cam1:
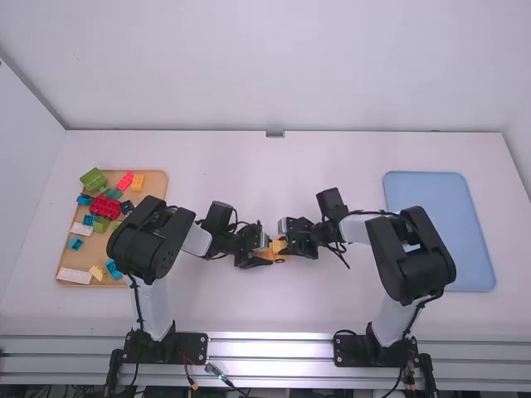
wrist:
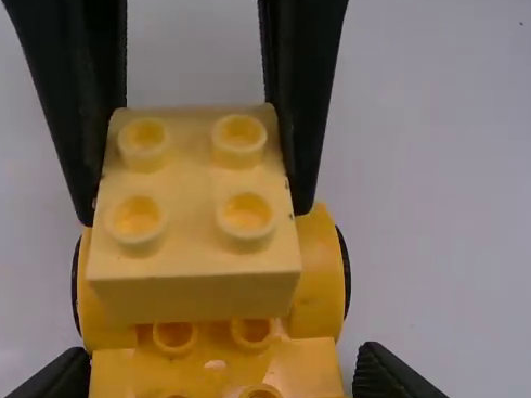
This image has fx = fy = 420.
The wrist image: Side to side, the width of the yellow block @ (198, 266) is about 1.2 inches.
